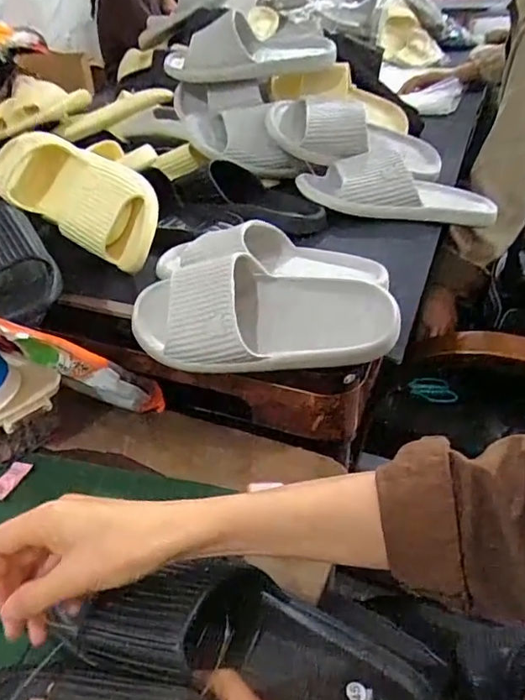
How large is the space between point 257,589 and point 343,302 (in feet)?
0.899

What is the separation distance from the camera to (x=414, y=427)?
105.7 cm

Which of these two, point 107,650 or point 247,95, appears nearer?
point 107,650

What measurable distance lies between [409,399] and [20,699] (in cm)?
84.6

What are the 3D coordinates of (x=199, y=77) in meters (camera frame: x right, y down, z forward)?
(-0.101, -0.432, 0.870)

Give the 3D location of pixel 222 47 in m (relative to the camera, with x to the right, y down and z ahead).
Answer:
(-0.060, -0.447, 0.814)

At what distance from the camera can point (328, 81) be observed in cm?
89.9

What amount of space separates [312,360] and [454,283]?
2.321ft

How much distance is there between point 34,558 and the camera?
344mm

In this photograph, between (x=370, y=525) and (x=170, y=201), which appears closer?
(x=370, y=525)

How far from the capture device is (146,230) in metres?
0.620

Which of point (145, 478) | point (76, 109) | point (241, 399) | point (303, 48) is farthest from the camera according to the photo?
point (76, 109)

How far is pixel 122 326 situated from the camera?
61.0 cm

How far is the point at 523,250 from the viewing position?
109.8 cm

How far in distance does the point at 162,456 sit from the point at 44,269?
222mm

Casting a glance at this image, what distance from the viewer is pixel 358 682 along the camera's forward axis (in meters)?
0.353

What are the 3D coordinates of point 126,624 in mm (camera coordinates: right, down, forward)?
(-92, 185, 350)

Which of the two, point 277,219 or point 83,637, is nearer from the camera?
point 83,637

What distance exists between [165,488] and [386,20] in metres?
1.604

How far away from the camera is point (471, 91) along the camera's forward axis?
1.358 m

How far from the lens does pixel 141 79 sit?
1.384 m

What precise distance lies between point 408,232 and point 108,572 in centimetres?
60.1

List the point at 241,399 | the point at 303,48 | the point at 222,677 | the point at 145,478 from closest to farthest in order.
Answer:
1. the point at 222,677
2. the point at 145,478
3. the point at 241,399
4. the point at 303,48
